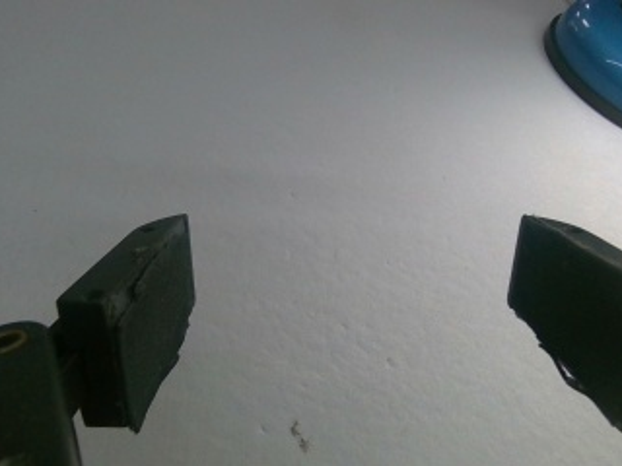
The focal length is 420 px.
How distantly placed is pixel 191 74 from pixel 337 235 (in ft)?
0.34

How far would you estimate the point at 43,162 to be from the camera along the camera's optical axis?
152 millimetres

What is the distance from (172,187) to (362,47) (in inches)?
5.76

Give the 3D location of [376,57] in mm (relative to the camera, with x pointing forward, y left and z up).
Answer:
(239, -37, 100)

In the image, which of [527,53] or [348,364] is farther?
[527,53]

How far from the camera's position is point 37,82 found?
17.3 centimetres

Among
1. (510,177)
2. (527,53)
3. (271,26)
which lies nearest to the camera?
(510,177)

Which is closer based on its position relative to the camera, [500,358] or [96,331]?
[96,331]

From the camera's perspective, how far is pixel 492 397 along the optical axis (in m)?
0.14

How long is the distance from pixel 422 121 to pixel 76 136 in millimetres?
159

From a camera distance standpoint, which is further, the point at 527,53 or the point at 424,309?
the point at 527,53

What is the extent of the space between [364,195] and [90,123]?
0.377 feet

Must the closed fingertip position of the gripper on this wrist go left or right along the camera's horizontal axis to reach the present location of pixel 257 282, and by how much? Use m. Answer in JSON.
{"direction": "left", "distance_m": 0.028}

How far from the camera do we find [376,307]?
0.15m

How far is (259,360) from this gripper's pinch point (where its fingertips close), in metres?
0.04

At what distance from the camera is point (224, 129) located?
0.18 metres

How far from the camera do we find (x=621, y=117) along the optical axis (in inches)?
10.08

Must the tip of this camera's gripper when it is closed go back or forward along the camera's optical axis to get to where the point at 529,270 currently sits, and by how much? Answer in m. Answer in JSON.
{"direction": "back", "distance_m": 0.022}

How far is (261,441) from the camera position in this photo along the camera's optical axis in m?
0.12

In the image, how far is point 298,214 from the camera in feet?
0.55

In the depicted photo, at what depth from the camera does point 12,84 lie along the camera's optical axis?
0.554 ft

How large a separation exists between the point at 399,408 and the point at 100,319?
0.10 m

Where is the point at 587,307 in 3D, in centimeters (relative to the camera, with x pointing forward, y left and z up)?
(7.7, -5.1, -1.4)

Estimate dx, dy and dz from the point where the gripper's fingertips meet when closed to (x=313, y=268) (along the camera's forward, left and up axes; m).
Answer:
(0.041, 0.008, -0.006)

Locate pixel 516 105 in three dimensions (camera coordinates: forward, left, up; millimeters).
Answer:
(243, -119, 74)

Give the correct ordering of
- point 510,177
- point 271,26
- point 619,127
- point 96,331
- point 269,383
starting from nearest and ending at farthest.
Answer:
point 96,331 → point 269,383 → point 510,177 → point 271,26 → point 619,127

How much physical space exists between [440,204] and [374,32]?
5.05 inches
